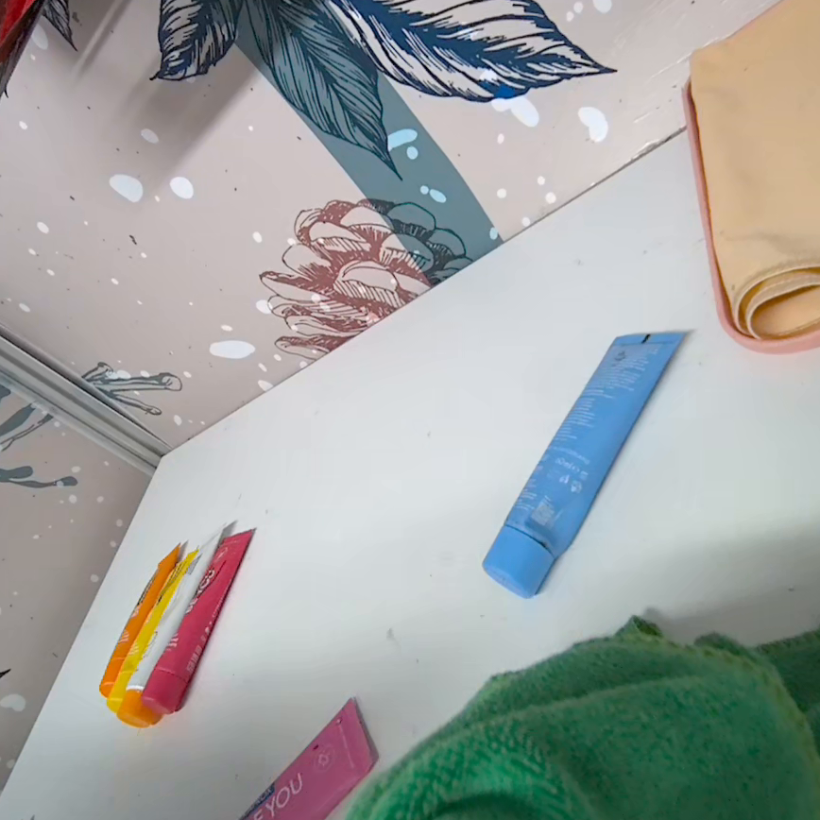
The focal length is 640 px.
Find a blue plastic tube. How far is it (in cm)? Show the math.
Pixel: (573, 463)
Edge pixels: (504, 588), (656, 332)
Size in the image = sqrt((656 - 504)**2 + (588 - 332)**2) = 298 px
Actual size ~ 15.0 cm
Distance from the camera = focal length * actual size / size in the image = 640 * 15.0 / 298 = 32.2 cm
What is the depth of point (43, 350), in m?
0.854
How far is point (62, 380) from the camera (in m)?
0.876
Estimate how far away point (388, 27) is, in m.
0.483
